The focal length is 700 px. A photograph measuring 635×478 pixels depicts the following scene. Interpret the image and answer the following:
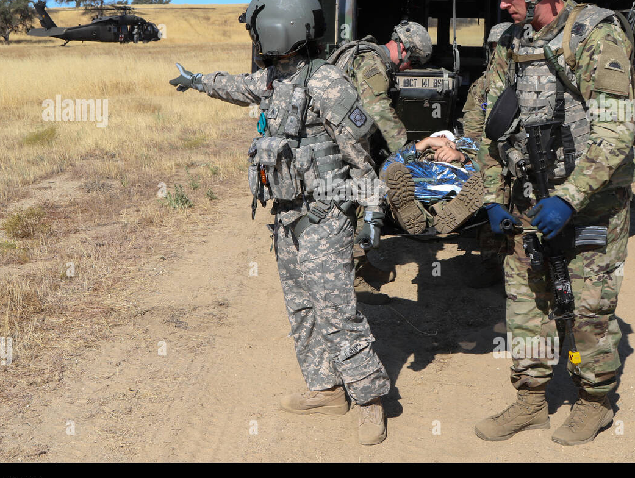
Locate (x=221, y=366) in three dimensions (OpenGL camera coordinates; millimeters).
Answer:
(-546, -726, -4033)

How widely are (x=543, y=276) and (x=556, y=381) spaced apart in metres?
0.96

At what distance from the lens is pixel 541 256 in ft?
9.61

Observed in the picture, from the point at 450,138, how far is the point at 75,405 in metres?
2.74

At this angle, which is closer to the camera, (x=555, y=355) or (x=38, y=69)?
(x=555, y=355)

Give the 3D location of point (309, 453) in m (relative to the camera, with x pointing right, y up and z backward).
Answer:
(-0.03, -0.97, -3.19)

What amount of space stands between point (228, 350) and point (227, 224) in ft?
9.05

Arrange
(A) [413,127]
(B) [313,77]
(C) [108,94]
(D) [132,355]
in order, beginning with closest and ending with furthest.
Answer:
1. (B) [313,77]
2. (D) [132,355]
3. (A) [413,127]
4. (C) [108,94]

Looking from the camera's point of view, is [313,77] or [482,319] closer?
[313,77]

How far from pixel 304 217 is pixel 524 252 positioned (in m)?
1.01

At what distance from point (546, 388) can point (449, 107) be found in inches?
111

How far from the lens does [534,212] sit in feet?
9.47

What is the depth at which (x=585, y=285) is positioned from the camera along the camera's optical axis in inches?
117

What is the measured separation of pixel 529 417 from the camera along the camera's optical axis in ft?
10.8

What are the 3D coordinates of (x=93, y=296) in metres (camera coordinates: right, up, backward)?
(-1.58, -0.41, -5.02)

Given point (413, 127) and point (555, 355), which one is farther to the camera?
point (413, 127)

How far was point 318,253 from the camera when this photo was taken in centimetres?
310

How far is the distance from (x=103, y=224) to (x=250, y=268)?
2.04m

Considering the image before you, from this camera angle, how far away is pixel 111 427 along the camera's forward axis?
11.1ft

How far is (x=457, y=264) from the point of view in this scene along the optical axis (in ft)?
18.8

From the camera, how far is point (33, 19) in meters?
47.5

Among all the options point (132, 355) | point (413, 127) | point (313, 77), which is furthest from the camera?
point (413, 127)

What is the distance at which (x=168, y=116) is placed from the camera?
1367 centimetres
